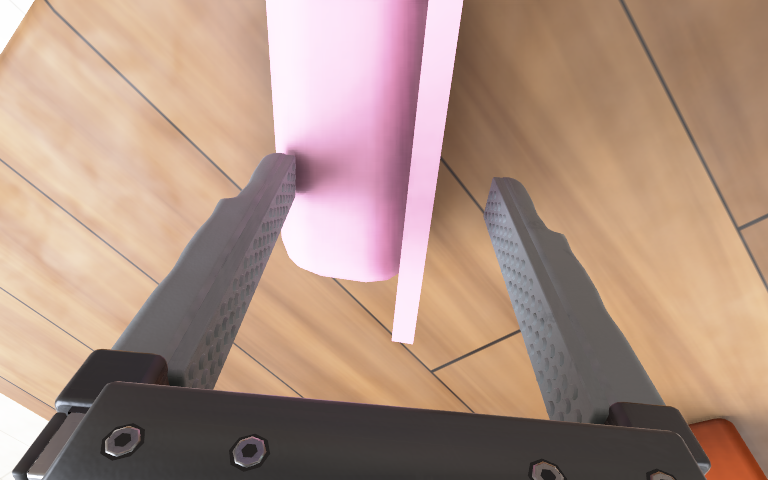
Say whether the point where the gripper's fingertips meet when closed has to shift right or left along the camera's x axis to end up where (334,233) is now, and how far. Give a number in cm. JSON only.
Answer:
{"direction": "left", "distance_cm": 2.2}

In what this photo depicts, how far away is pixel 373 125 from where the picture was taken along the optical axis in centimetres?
15.2

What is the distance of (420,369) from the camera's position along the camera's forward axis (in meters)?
0.289

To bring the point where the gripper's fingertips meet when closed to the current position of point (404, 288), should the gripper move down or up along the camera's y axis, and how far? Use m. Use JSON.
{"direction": "down", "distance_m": 0.036}

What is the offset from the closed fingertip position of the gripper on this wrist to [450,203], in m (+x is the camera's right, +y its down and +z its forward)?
(0.030, 0.002, 0.055)

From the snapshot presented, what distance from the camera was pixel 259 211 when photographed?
12.5 cm

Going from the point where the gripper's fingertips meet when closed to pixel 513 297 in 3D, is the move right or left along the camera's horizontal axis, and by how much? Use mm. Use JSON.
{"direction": "right", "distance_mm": 34}

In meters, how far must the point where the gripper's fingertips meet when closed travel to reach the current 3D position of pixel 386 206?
0.008

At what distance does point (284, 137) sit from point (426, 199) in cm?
6.1

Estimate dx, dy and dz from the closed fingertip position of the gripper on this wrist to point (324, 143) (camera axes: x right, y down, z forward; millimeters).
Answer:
(-24, -14, -10)

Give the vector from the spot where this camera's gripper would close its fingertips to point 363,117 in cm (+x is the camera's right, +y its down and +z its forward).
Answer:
(-1.0, -2.1, -1.7)

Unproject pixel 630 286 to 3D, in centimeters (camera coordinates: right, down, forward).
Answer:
(13.0, 2.4, 23.8)

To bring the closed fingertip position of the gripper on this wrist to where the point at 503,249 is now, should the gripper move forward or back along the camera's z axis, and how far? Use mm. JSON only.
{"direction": "back", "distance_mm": 25}

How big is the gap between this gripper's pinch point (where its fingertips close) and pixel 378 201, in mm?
8

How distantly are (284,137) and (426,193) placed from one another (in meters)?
0.061

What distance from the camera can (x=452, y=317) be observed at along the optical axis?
0.262 meters

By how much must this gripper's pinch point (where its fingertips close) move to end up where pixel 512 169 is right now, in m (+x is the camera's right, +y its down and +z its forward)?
(0.056, -0.013, 0.042)

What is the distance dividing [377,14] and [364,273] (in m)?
0.097

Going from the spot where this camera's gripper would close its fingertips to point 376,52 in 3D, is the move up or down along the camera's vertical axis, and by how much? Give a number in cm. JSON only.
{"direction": "up", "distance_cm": 3.8}

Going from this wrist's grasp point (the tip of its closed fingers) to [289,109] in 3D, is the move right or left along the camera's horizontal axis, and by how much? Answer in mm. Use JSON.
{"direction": "left", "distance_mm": 35}
